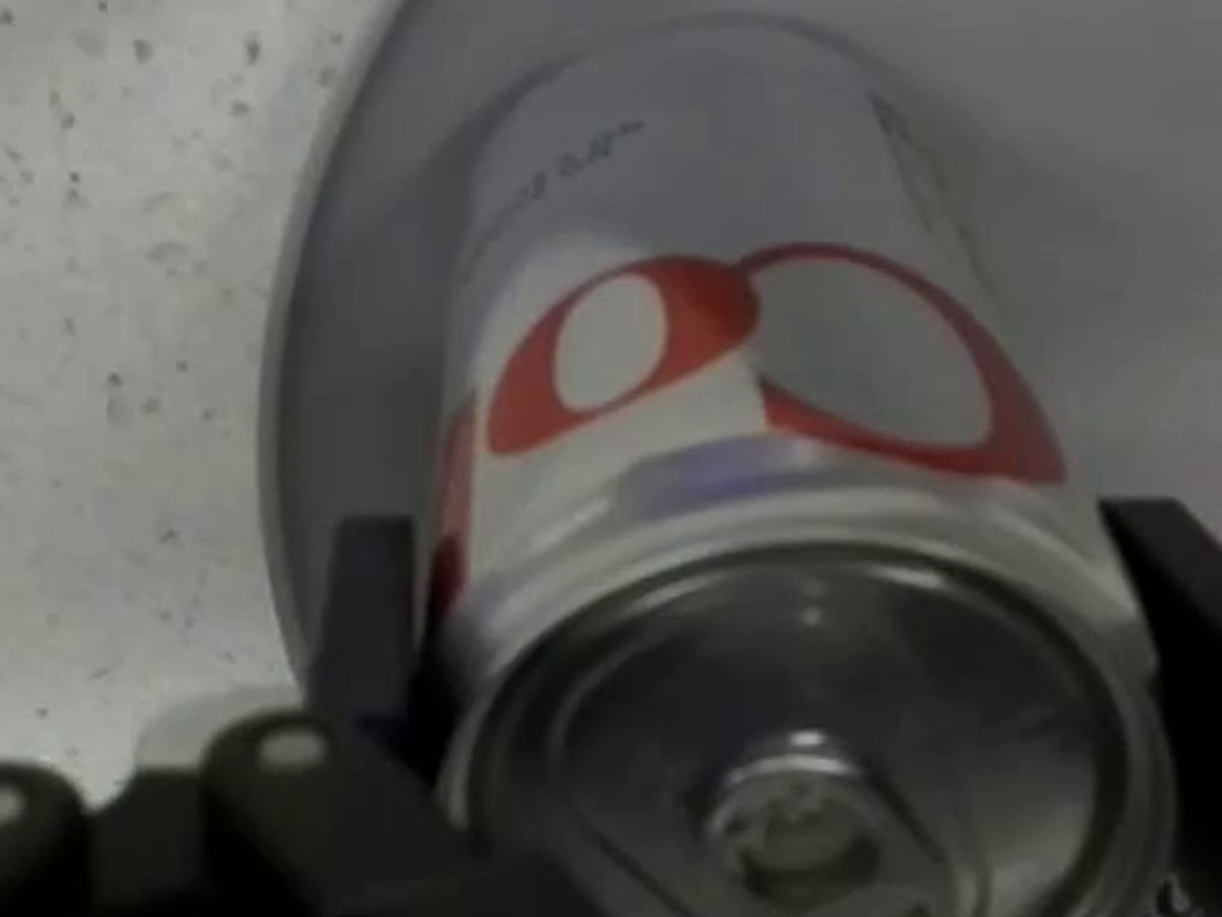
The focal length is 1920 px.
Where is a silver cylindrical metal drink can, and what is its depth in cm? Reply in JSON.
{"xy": [789, 631], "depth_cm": 14.0}
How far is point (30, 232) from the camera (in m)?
0.25
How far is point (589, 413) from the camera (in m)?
0.16
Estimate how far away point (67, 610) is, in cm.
28.1
